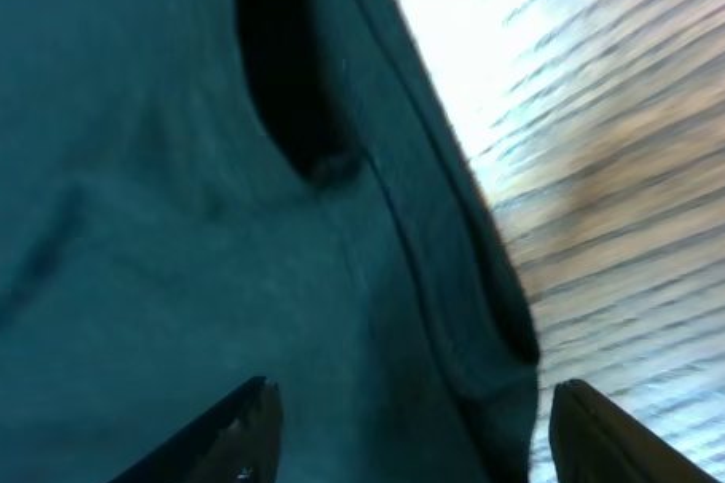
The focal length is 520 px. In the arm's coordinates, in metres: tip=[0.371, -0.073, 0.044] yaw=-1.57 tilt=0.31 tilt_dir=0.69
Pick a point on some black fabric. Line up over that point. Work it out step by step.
Black fabric: pixel (172, 244)
Going straight down, the gripper lands at: (451, 308)
Offset right in the image ≈ -0.088 m
Offset up in the image ≈ 0.012 m
Image right, in the arm's axes = (cos(yaw), sin(yaw)) = (cos(-1.57), sin(-1.57)) = (0.001, -1.000)
Image up, in the arm's axes = (-sin(yaw), cos(yaw)) = (1.000, 0.001)
Move = offset right × image right + offset up × image up = -0.088 × (0.001, -1.000) + 0.012 × (1.000, 0.001) = (0.012, 0.088) m
Goal = tip + move = (0.371, -0.073) + (0.012, 0.088) = (0.383, 0.015) m
Length of the move = √(0.012² + 0.088²) = 0.089 m
Already lined up (within 0.02 m)? 0.089 ≥ 0.02, so no
